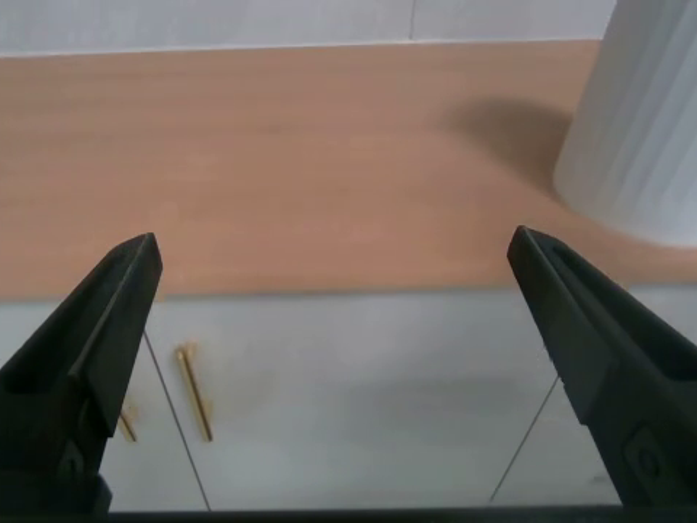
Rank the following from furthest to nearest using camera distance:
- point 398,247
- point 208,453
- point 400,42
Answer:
point 400,42 > point 208,453 > point 398,247

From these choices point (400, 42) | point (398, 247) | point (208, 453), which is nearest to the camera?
point (398, 247)

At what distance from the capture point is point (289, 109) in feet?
1.99

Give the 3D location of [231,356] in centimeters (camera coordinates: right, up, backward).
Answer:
(-10.7, -8.7, -42.3)

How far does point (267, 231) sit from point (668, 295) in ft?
1.14

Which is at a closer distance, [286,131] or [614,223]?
[614,223]

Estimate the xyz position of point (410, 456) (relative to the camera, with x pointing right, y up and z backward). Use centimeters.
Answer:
(7.6, -24.5, -60.0)

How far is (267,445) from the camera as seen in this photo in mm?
547

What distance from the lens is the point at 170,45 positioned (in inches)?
31.33

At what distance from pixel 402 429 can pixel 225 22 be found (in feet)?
2.27

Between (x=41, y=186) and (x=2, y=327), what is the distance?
148 mm

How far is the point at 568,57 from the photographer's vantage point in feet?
2.63

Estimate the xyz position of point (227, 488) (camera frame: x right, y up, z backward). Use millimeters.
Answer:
(-164, -308, -623)

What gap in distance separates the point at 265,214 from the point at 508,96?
430 millimetres

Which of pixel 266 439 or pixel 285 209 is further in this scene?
pixel 266 439

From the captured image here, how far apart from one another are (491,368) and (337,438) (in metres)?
0.20

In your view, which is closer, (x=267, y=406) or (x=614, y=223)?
(x=614, y=223)

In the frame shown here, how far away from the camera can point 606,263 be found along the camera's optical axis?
0.39m

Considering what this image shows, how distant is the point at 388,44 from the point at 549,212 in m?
0.54

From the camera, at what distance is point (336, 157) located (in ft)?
1.66

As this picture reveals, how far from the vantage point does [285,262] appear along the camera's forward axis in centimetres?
36.2

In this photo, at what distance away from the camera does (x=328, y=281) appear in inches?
14.00

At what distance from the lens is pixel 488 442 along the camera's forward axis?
0.59 metres
